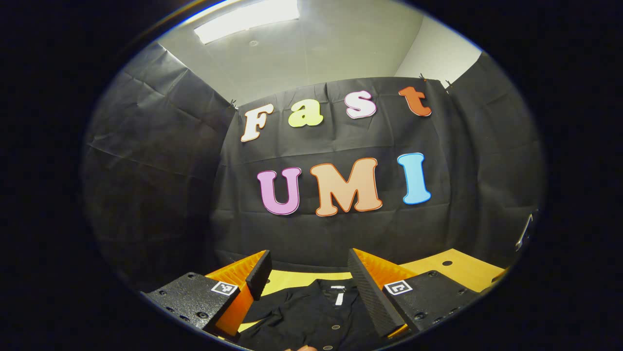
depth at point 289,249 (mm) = 773
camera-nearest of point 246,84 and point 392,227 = point 392,227
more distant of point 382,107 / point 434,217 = point 382,107
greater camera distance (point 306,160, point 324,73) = point 324,73
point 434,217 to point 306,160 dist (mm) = 770
